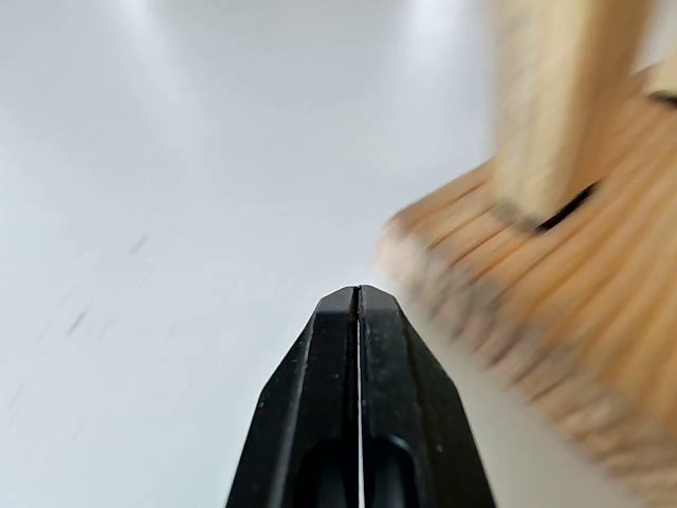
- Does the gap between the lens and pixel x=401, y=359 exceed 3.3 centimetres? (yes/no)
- yes
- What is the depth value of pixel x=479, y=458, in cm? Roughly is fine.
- 5 centimetres
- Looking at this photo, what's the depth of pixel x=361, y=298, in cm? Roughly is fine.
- 9 centimetres
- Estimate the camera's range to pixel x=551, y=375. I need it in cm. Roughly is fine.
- 10 centimetres
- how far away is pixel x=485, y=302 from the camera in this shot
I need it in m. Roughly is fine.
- 0.10 metres
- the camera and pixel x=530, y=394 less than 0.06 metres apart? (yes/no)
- no
